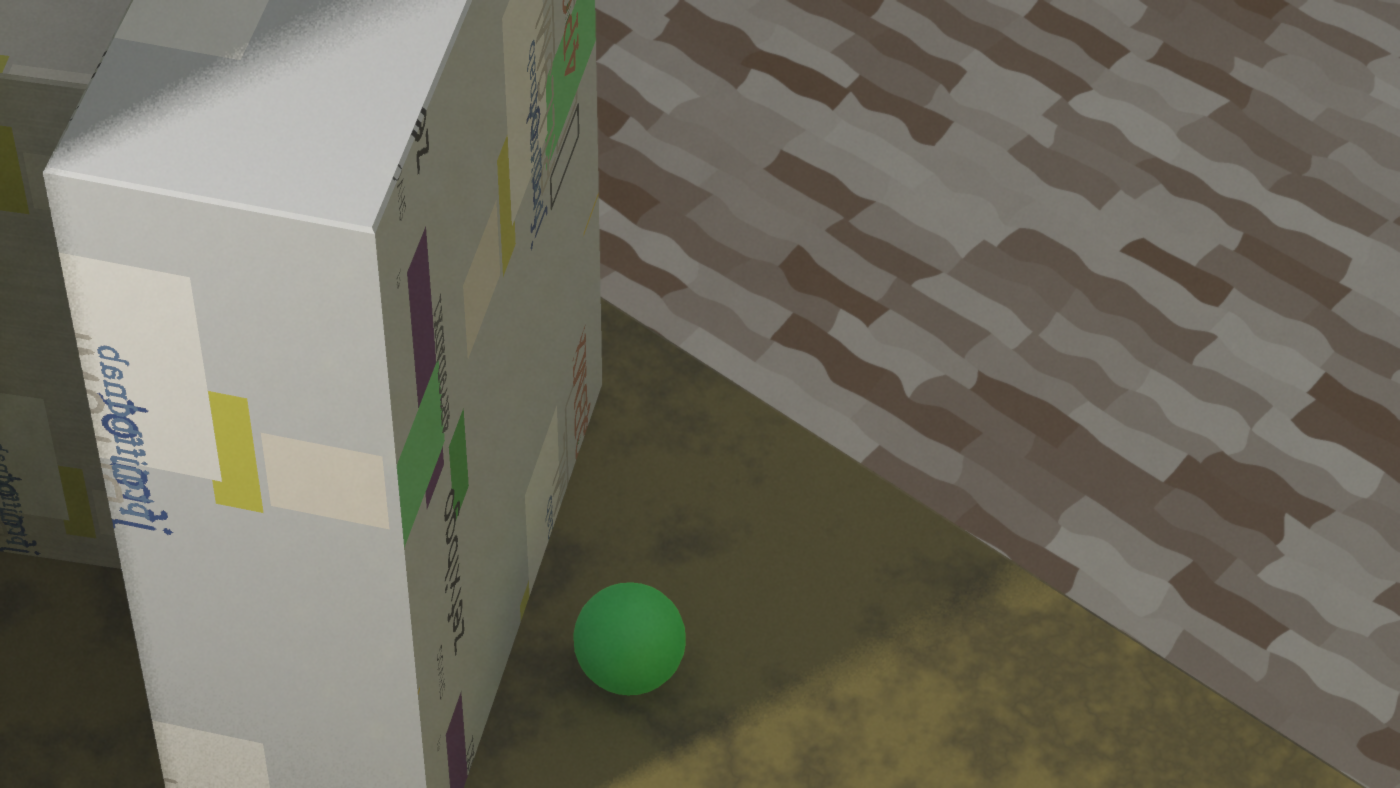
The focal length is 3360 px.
Can you estimate how far pixel (310,288) is from the ball at (629,638)? Answer in a sentence.
Taking depth into account, the ball at (629,638) and pixel (310,288) are 193 mm apart.
Looking at this photo, what's the depth of the ball at (629,638)? Answer in a sentence.
The ball at (629,638) appears at a camera distance of 808 mm.
From where this photo was taken, how far away is pixel (1346,402)? Answer in a sentence.
Along the camera's viewing axis, pixel (1346,402) is 2084 mm out.
Which is farther from the spot the photo was taken from, pixel (310,288) or pixel (481,480)? Answer in a sentence.
From the camera's viewpoint, the farther of pixel (310,288) and pixel (481,480) is pixel (481,480).
I need to know if pixel (279,484) is closer than 300 mm to the camera.
No
Estimate the camera's range to pixel (26,492). Answer in a sentence.
Pixel (26,492) lies at roughly 833 mm from the camera.
What is the depth value of pixel (47,710)? Answer in a sentence.
The z-distance from the camera to pixel (47,710) is 823 mm.
Please verify whether the lens is less than 300 mm from pixel (497,545).
No
